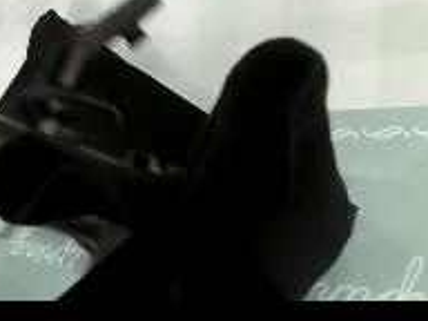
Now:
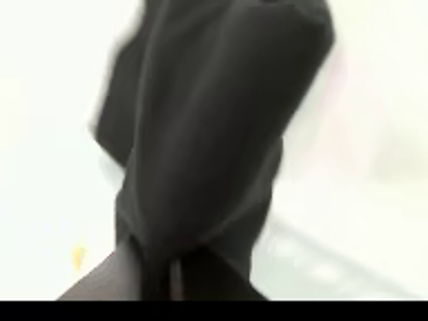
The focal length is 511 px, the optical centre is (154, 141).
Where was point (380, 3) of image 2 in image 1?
out of view
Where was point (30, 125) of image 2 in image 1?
out of view
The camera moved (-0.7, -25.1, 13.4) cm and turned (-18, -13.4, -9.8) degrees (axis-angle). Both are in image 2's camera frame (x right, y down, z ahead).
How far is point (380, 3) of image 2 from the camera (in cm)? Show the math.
Same point in image 1: out of view, so can't triangulate
Depth by eye ≈ 30.5 cm
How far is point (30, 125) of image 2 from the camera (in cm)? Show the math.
Same point in image 1: out of view, so can't triangulate
Depth by eye ≈ 58.9 cm
